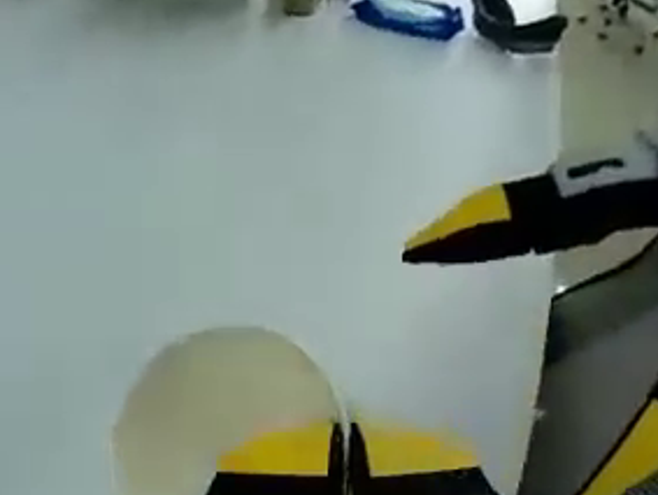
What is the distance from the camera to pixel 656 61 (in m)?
3.049

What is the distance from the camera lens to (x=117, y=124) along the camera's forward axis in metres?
0.479

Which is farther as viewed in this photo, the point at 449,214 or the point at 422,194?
the point at 422,194

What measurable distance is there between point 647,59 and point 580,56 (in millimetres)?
818

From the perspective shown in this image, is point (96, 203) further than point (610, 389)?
Yes

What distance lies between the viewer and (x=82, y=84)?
0.530 meters

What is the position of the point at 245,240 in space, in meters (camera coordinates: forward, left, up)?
(0.390, 0.067, 0.005)

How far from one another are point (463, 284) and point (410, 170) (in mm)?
141

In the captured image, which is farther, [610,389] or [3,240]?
[3,240]

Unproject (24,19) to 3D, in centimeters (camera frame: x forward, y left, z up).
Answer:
(67.0, 53.9, 37.9)

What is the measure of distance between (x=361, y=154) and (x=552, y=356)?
10.35 inches

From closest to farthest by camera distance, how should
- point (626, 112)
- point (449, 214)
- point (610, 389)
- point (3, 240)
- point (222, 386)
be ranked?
point (222, 386) → point (449, 214) → point (610, 389) → point (3, 240) → point (626, 112)

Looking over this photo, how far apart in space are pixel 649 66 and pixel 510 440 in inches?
150.42

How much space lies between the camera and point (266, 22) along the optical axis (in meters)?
0.690

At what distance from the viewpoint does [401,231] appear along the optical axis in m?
0.412

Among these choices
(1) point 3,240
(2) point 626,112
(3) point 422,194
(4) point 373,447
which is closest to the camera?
(4) point 373,447

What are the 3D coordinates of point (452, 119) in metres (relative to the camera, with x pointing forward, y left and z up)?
(0.545, -0.144, 0.147)

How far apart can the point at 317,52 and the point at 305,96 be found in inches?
4.98

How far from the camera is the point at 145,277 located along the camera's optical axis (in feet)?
1.157

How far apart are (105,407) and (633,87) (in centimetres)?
335.9

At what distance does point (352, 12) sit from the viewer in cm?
75.2

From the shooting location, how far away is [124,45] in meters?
0.610

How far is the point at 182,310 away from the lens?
1.109ft
